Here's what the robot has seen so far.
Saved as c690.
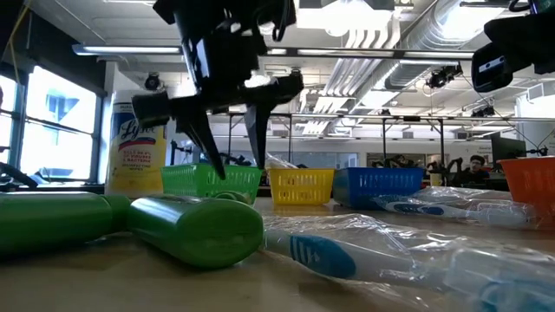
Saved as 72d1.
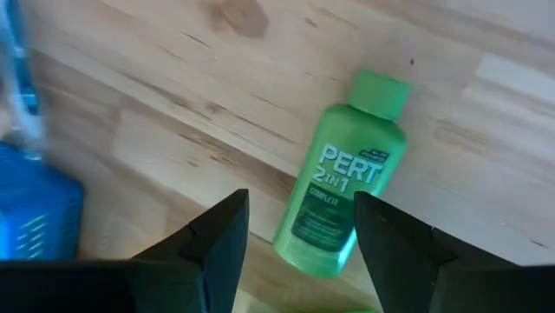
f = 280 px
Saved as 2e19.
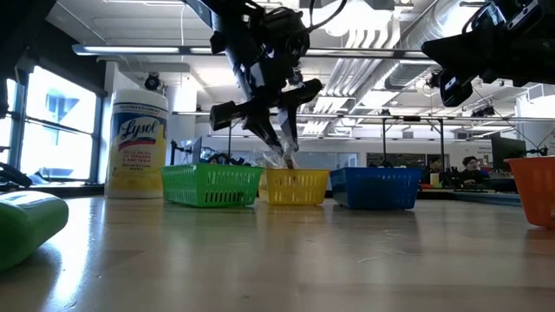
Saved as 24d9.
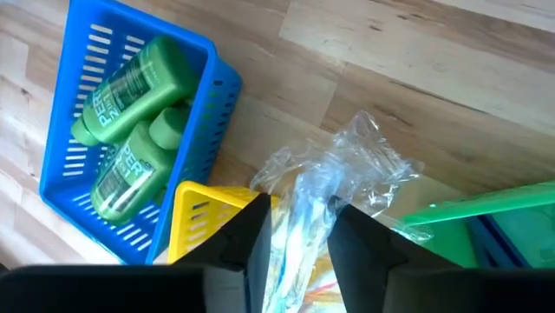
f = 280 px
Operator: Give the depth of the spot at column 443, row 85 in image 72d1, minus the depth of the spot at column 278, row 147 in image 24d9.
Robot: -6.9 cm
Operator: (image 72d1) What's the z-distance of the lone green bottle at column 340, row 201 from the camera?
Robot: 11.9 cm
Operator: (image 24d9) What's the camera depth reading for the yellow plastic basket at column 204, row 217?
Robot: 16.6 cm
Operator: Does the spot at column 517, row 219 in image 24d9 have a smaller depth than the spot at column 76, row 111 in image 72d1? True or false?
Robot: true
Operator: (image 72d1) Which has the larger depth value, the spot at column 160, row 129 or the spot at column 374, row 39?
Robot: the spot at column 160, row 129
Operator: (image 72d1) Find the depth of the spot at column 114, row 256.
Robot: 20.9 cm
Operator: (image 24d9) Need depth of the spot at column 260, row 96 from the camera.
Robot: 18.8 cm
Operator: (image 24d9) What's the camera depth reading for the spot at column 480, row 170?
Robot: 14.5 cm
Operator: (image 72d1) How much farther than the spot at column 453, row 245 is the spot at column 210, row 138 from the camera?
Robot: 9.5 cm
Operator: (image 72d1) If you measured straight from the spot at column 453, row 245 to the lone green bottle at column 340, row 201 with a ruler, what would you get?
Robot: 5.6 cm
